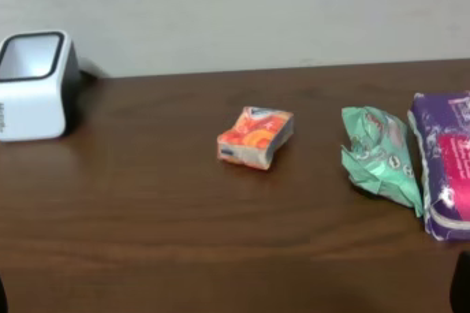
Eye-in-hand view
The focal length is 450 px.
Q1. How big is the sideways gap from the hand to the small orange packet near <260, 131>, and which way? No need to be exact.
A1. That's 0.04 m right.

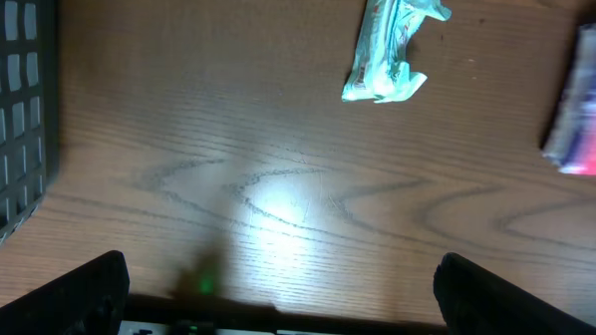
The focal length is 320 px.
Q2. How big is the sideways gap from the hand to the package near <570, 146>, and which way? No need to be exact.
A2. That's 0.28 m right.

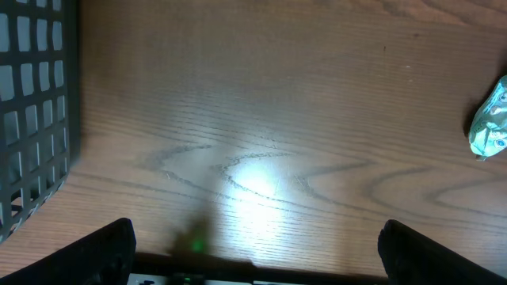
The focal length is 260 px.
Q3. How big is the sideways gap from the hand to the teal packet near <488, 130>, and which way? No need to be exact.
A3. That's 0.27 m right.

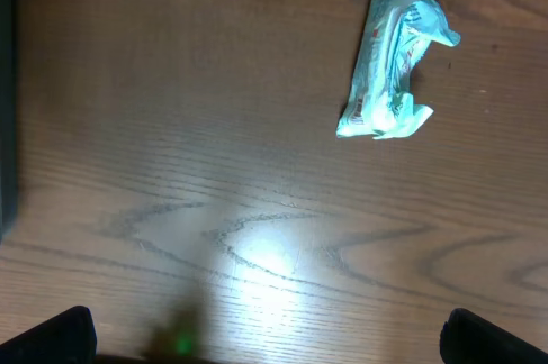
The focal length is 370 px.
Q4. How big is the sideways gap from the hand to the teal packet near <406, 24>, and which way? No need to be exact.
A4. That's 0.10 m right.

